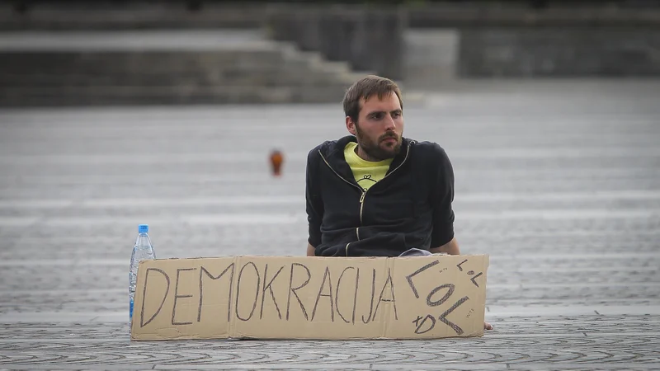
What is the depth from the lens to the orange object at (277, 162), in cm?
2584.4
